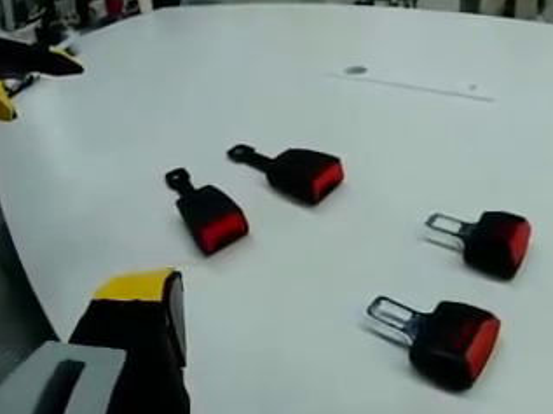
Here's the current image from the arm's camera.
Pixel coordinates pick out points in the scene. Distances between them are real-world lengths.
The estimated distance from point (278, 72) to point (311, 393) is 59.9 cm.
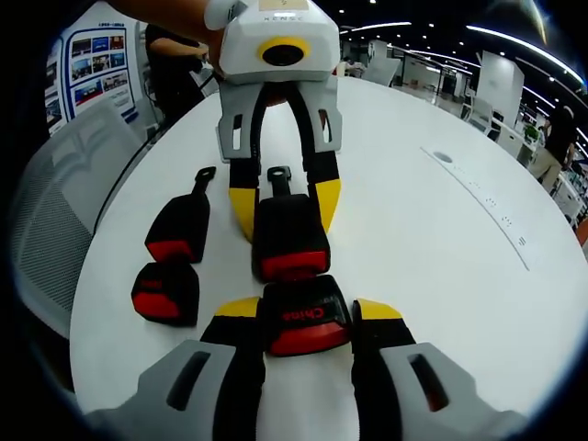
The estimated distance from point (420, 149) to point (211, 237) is 36.8 cm.
